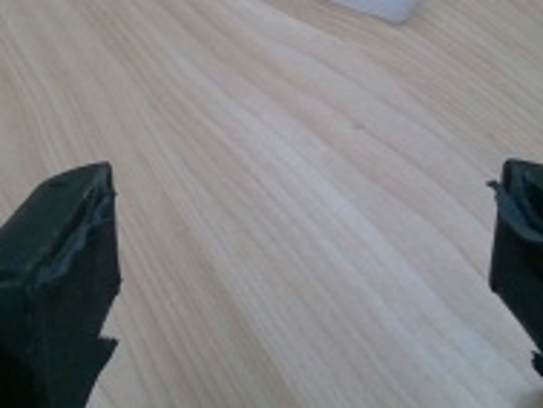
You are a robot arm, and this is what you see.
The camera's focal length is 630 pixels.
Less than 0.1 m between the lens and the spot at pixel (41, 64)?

no

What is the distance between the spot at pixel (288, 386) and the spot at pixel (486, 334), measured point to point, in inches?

roughly 2 in

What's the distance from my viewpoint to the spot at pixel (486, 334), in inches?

Around 7 in.

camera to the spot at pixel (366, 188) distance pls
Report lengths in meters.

That's 0.21 m.

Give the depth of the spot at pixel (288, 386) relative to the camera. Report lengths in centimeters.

Roughly 18 cm.

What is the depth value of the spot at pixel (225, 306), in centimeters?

The spot at pixel (225, 306) sits about 19 cm away.

